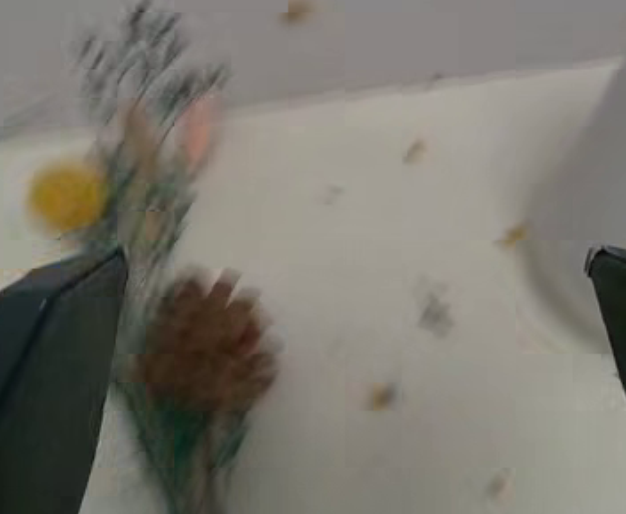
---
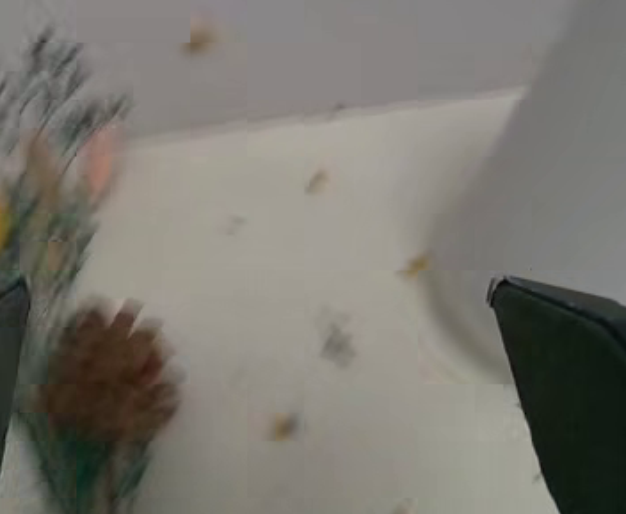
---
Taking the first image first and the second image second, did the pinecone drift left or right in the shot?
Left.

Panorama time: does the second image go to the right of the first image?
Yes.

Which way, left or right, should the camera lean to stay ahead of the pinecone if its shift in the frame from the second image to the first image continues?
Right.

